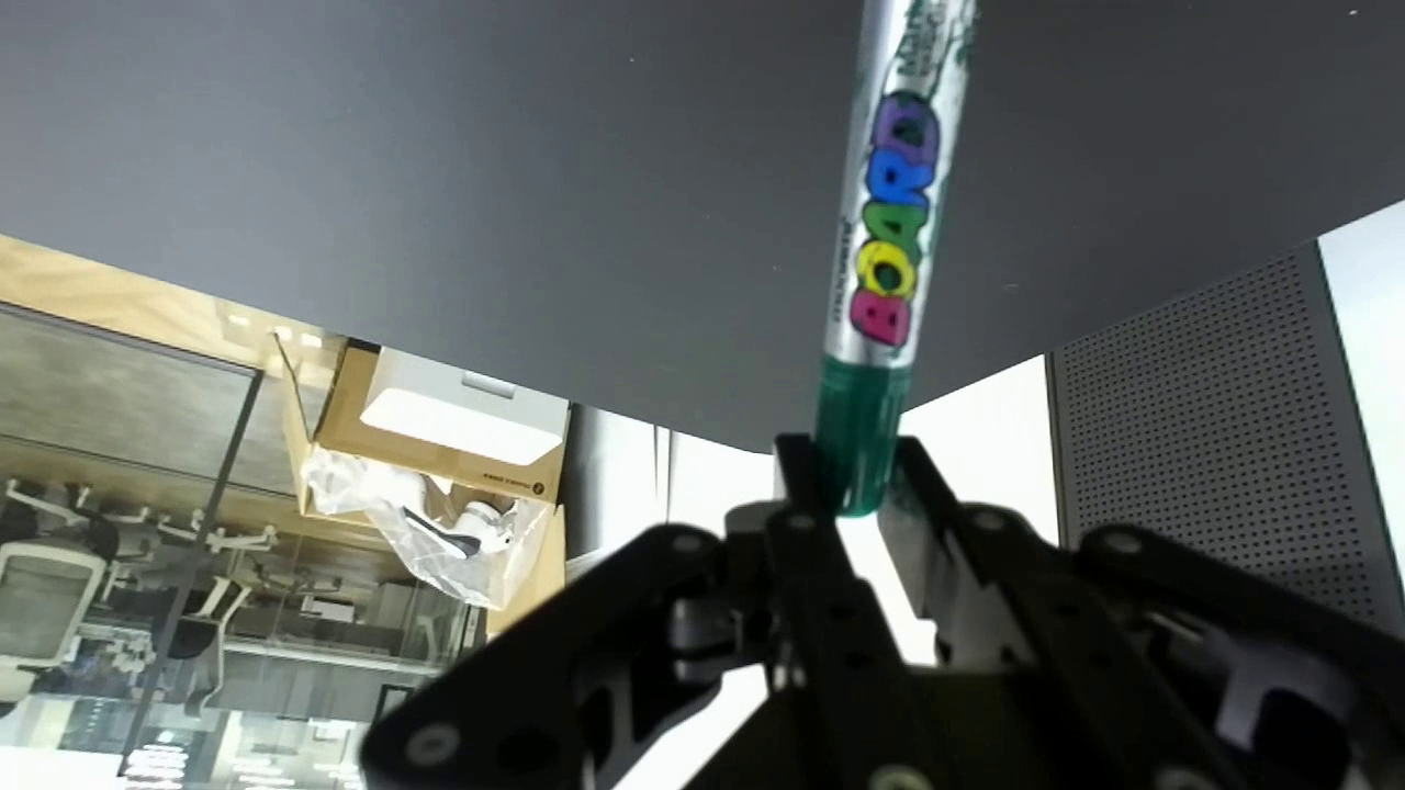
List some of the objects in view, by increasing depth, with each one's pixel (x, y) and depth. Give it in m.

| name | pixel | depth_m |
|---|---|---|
| gray perforated metal panel | [1220, 420] | 0.922 |
| white box | [420, 398] | 1.486 |
| cardboard box | [339, 427] | 1.689 |
| clear plastic bag | [476, 548] | 2.430 |
| office chair | [47, 588] | 4.380 |
| office chair | [201, 631] | 4.787 |

